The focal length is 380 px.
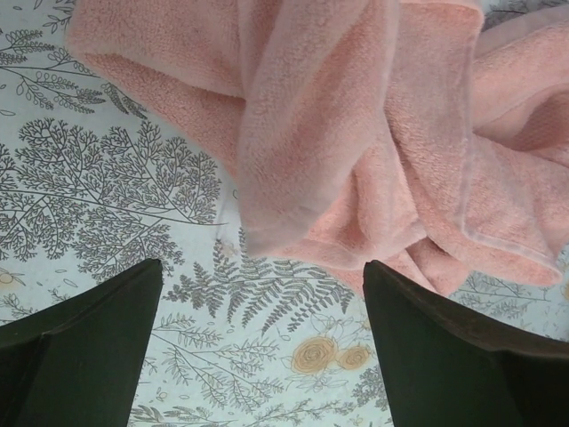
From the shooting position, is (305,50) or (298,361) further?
(298,361)

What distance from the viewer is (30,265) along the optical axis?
0.683 feet

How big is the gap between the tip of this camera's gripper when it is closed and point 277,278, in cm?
12.2

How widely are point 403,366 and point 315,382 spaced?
0.244 m

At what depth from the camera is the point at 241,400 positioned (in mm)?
309

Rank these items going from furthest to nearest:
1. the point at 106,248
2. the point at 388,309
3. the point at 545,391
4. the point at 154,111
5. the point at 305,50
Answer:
1. the point at 106,248
2. the point at 154,111
3. the point at 305,50
4. the point at 388,309
5. the point at 545,391

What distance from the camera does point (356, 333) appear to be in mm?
318

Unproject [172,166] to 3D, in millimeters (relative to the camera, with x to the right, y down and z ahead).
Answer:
(-63, -26, 211)

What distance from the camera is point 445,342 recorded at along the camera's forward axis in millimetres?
82

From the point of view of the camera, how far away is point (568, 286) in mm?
390

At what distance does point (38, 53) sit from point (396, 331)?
18.9 centimetres

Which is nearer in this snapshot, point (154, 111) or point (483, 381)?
point (483, 381)

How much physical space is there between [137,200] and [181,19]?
9.8cm

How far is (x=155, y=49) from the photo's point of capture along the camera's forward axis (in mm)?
162

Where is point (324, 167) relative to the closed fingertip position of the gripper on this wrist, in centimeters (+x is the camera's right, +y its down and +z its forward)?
(2.5, -4.0, 0.9)

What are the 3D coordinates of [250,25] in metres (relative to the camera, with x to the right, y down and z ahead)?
(-0.015, -0.081, 0.164)

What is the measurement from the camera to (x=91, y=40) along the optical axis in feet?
0.534

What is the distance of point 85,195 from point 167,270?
67 mm

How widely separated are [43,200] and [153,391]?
163mm

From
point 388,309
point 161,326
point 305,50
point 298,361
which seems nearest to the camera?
point 388,309

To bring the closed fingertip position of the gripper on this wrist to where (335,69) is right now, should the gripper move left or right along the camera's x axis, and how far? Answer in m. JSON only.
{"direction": "right", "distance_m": 0.029}

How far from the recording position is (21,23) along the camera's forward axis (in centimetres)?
16.3

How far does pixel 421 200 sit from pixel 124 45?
0.560ft

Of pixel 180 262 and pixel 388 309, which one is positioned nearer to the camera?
pixel 388 309

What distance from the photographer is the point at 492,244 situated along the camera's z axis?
232mm

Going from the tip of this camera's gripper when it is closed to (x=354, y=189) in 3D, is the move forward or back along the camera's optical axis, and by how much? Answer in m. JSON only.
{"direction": "forward", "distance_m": 0.062}

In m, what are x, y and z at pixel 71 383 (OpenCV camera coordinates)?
(-0.046, 0.037, 0.080)
